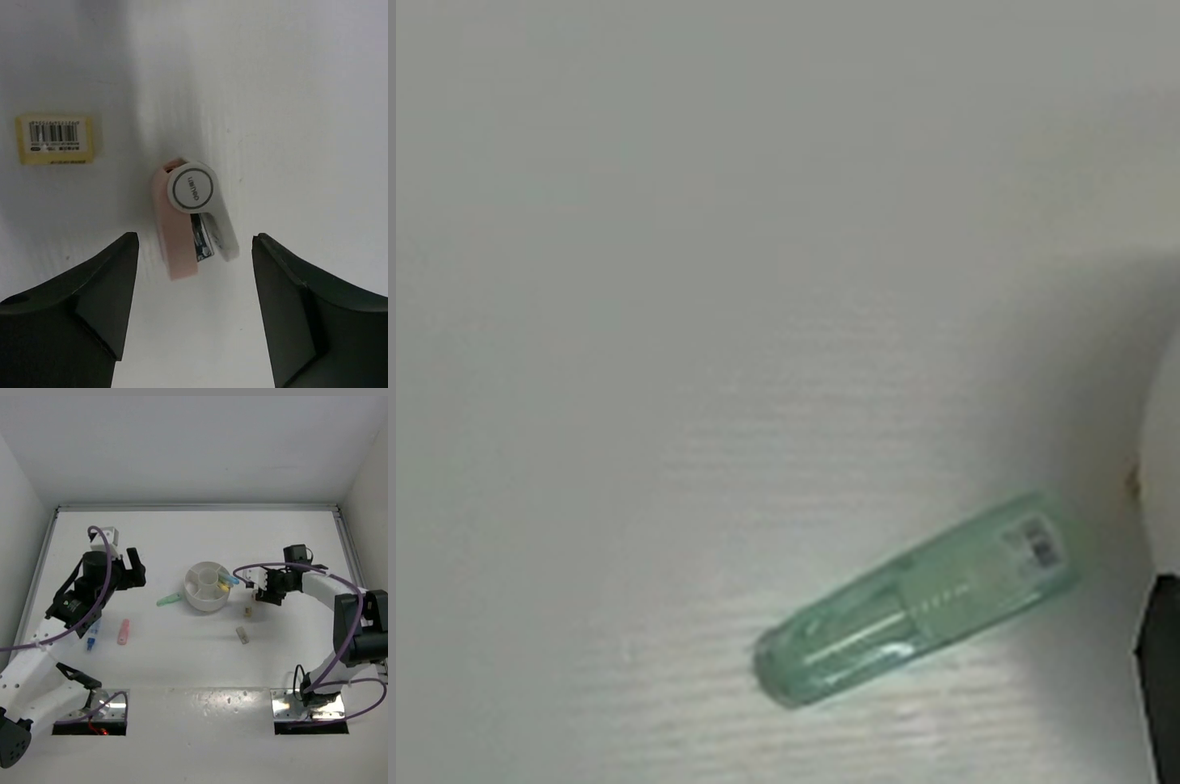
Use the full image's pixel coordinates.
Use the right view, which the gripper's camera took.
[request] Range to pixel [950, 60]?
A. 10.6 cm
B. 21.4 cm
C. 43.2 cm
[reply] C. 43.2 cm
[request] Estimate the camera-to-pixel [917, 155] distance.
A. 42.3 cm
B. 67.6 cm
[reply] A. 42.3 cm
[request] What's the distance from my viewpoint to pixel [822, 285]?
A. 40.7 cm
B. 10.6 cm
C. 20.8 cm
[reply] A. 40.7 cm
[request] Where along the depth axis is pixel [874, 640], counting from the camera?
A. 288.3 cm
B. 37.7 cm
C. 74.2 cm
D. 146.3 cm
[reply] B. 37.7 cm
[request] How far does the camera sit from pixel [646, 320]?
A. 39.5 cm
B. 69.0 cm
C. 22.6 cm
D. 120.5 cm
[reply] A. 39.5 cm
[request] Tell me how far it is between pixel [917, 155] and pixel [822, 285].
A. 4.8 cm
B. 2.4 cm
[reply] A. 4.8 cm
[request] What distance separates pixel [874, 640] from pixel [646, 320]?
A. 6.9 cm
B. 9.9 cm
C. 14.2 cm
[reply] B. 9.9 cm
